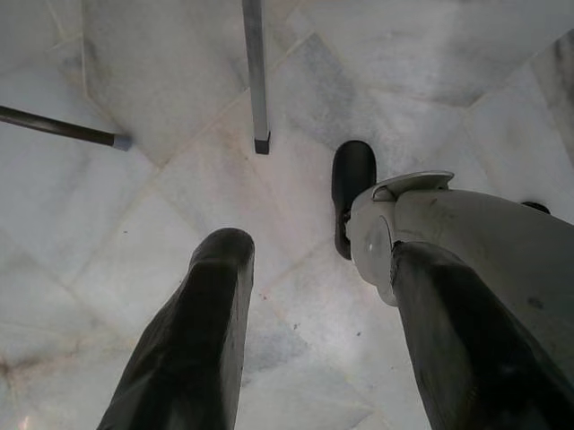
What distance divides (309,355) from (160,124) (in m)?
0.489

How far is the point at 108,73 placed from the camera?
601 millimetres

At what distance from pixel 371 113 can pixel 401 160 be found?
0.093 meters

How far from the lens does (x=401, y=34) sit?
1.877ft

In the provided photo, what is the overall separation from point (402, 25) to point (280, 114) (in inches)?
9.23

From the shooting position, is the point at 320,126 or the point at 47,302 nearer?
the point at 320,126

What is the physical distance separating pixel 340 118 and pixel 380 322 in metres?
0.365

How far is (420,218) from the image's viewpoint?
0.241 meters

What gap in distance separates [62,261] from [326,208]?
0.490 metres

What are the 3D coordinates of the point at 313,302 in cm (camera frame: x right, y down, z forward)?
(3.9, 15.5, 65.6)

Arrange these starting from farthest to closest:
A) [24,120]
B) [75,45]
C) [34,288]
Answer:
[34,288] → [75,45] → [24,120]

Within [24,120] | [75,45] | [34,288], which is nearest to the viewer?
[24,120]

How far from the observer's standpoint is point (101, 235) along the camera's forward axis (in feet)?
2.138

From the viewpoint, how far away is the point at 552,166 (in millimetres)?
601

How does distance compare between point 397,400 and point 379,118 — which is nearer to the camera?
point 379,118

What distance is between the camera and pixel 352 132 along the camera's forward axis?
0.603 meters

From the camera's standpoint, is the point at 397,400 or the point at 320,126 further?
the point at 397,400

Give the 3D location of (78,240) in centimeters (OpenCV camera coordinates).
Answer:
(-38.5, 4.4, 65.6)

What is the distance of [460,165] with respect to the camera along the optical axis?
0.606 meters

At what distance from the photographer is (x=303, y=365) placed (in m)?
0.679

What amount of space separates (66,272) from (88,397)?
0.858ft

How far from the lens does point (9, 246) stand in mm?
664

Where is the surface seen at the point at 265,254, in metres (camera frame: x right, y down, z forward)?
(-0.046, 0.069, 0.645)
